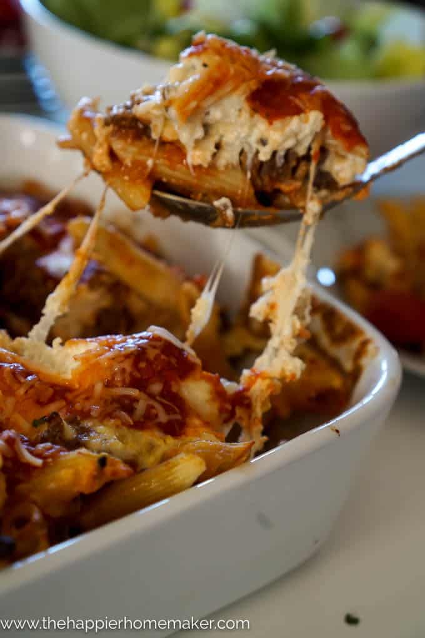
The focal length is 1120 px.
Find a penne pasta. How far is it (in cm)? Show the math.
Position in the image: (142, 490)
Endpoints: (79, 519), (203, 460)
Apparent size = √((203 − 79)² + (519 − 460)²) = 137 px
Physical size ≈ 4.3 cm
Depth = focal length × physical size / apparent size = 1120 × 4.3 / 137 = 35.2 cm
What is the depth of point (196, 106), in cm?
39.3
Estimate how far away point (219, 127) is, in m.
0.402
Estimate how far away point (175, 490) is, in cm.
35.2
